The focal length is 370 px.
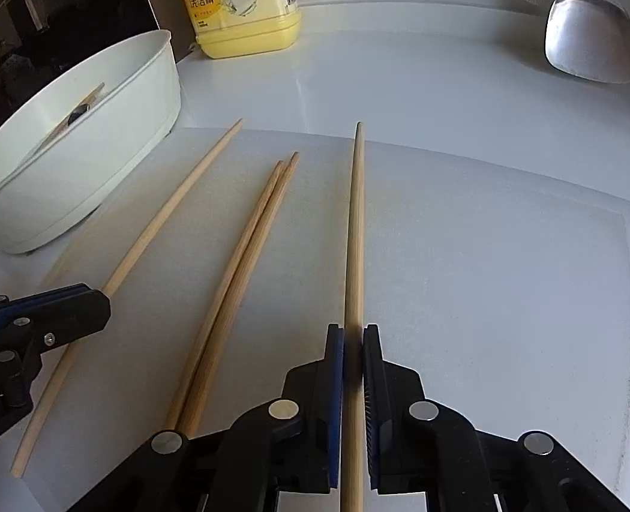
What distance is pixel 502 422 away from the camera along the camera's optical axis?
0.107m

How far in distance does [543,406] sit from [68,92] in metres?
0.557

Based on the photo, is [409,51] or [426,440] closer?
[426,440]

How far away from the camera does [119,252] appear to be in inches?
8.07

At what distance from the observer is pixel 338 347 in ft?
0.346

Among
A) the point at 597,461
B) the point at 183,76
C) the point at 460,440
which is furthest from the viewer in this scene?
the point at 183,76

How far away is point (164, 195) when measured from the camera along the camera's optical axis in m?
0.229

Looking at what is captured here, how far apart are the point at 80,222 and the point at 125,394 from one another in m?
0.172

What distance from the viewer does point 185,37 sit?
1.510 feet

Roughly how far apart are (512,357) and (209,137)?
24.8 centimetres

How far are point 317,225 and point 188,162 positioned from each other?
0.125 m

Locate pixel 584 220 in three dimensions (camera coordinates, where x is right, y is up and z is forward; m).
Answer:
(0.135, 0.018, 0.150)

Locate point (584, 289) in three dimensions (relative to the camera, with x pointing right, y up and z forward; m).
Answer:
(0.116, -0.015, 0.129)

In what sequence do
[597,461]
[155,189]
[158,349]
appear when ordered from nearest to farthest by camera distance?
[597,461], [158,349], [155,189]

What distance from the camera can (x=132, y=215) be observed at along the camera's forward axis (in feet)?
0.737

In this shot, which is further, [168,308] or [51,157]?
[51,157]

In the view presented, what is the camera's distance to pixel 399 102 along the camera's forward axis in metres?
0.256

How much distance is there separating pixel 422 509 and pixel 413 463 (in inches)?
2.06

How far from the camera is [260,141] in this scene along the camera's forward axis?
0.244 m

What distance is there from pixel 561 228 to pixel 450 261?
6.2cm

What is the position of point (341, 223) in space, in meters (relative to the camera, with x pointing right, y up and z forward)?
(0.013, 0.016, 0.180)

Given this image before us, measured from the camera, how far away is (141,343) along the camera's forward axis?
161 mm
